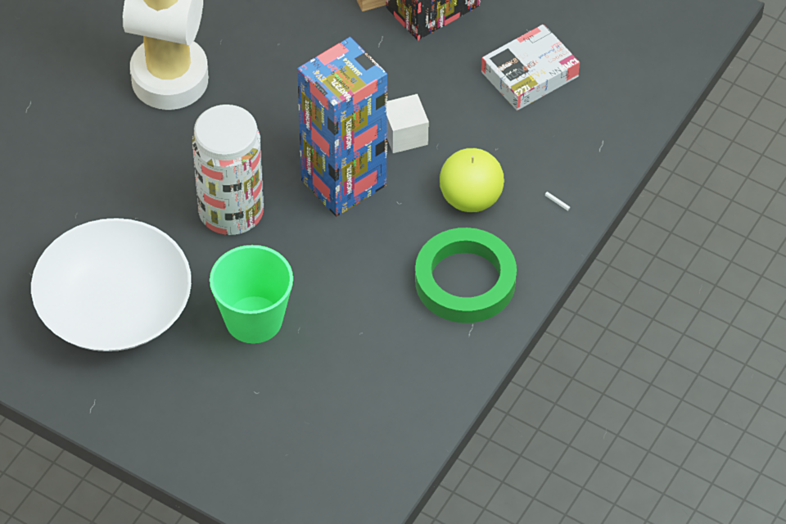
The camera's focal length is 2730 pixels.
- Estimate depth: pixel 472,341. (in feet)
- 9.7 ft.
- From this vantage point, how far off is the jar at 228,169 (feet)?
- 9.6 ft.
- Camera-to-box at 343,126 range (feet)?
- 9.6 ft.
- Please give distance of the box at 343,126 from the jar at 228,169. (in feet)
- 0.4 ft.
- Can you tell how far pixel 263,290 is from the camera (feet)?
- 9.7 ft.
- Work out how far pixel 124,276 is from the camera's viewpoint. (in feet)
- 9.8 ft.
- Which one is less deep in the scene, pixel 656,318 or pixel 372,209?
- Pixel 372,209.
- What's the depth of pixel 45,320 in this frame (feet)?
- 9.5 ft.
